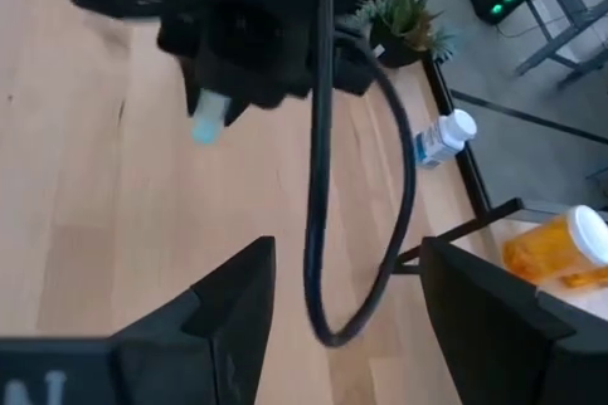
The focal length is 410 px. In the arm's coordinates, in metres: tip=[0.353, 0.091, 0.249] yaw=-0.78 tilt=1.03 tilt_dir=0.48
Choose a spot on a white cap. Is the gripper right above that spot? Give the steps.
White cap: at (594, 239)
Spot straight below the gripper: (162, 390)
Gap right in the picture ≈ 0.250 m
Gap up in the picture ≈ 0.088 m
Picture right, in the arm's axes = (cos(yaw), sin(yaw)) = (cos(-0.78), sin(-0.78)) = (0.711, -0.703)
Picture up, in the arm's axes = (-sin(yaw), cos(yaw)) = (0.703, 0.711)
Move = gap right * picture right + gap up * picture up = 0.250 * (0.711, -0.703) + 0.088 * (0.703, 0.711) = (0.240, -0.113) m
Target = tip + move = (0.353, 0.091) + (0.240, -0.113) = (0.593, -0.022) m
Length of the move = sqrt(0.240^2 + (-0.113)^2) = 0.265 m
Lined up (within 0.02 m)? 0.265 >= 0.02, so no
